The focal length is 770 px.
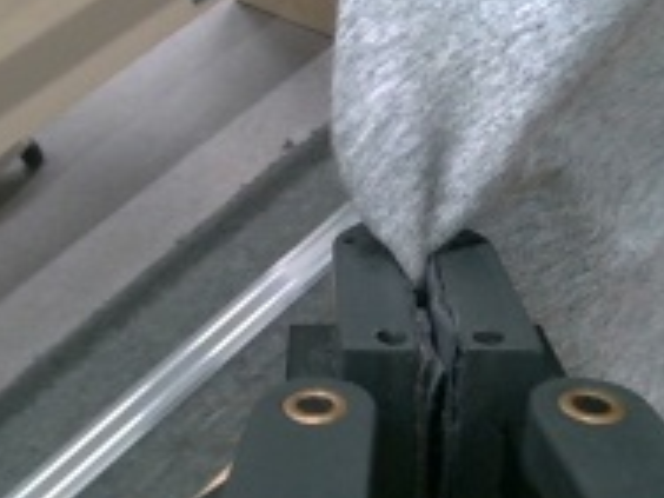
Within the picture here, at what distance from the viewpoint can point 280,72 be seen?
5.707 ft

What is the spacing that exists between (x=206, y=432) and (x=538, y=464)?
3.877 ft

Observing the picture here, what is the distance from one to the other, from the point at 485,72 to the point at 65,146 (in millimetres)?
1805

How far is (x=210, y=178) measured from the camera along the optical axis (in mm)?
1564

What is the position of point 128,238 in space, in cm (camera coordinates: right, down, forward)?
(-40.0, -2.1, 150.5)

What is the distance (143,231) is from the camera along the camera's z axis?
1.51 metres

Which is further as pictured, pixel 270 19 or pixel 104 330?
pixel 270 19

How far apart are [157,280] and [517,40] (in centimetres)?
136.1

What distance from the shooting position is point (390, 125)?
9.6cm

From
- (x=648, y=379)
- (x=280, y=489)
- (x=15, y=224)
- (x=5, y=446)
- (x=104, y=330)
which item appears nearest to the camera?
(x=280, y=489)

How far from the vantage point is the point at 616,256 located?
13.9cm

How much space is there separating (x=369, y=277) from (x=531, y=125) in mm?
28

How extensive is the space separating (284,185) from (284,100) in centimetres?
26.5

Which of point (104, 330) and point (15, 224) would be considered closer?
point (104, 330)

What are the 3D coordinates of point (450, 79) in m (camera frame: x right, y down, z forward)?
(0.015, -0.021, 0.095)

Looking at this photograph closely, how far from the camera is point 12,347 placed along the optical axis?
4.578 feet

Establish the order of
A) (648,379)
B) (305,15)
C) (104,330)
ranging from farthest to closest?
(305,15) → (104,330) → (648,379)

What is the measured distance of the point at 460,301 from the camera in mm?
89

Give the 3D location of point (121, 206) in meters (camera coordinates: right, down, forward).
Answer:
(-0.434, -0.088, 1.576)

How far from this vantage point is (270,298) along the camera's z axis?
51.88 inches

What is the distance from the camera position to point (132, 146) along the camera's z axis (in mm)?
1701

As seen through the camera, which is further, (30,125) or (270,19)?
(270,19)
